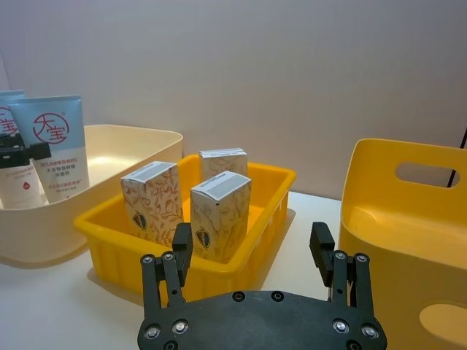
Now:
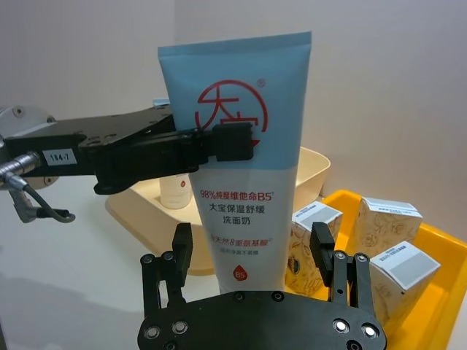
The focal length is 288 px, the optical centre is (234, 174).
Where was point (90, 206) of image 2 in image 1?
out of view
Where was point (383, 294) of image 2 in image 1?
[207, 213]
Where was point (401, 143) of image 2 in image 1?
[233, 104]
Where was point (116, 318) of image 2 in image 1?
out of view
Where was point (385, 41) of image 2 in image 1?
[196, 18]
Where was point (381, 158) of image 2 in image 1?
[223, 122]
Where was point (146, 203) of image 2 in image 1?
out of view
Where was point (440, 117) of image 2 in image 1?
[252, 76]
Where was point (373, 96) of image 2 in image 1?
[201, 68]
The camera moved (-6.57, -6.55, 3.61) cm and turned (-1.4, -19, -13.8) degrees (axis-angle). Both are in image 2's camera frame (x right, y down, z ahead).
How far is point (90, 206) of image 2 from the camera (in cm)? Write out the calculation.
Same point in image 1: out of view, so can't triangulate
Estimated depth ≈ 45.6 cm
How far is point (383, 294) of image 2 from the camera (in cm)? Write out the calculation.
Same point in image 1: (207, 213)
Lens distortion: small
Corrected for the turn = (207, 213) rotated by (1.4, 19, 13.8) degrees = (295, 211)
Disparity in x = 295 - 383 = -88 px
Pixels from centre = 295 - 234 = 61 px
Depth = (focal length * move right - pixels from centre * move ahead) / disparity = (288 * (-6.57) - 61 * 3.61) / (-88) = (-1892.16 - 220.21) / (-88) = -2112.37 / (-88) = 24.0 cm
